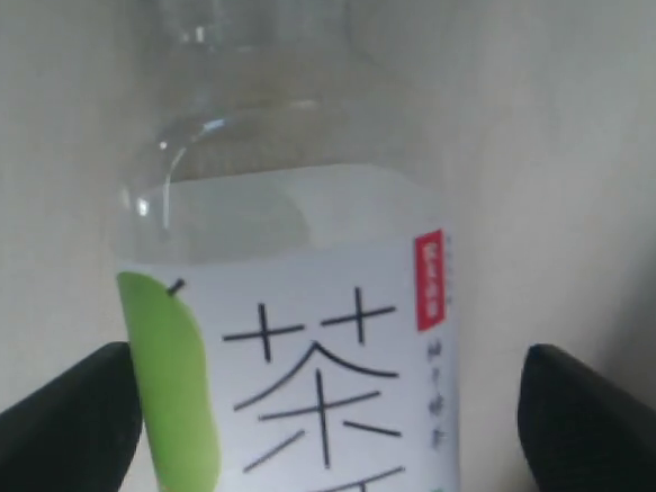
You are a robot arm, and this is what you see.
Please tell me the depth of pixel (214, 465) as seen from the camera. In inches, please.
3.6 in.

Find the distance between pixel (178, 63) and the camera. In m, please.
0.124 m.

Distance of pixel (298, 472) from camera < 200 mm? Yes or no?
Yes.

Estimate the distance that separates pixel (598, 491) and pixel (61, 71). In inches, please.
5.0 in.

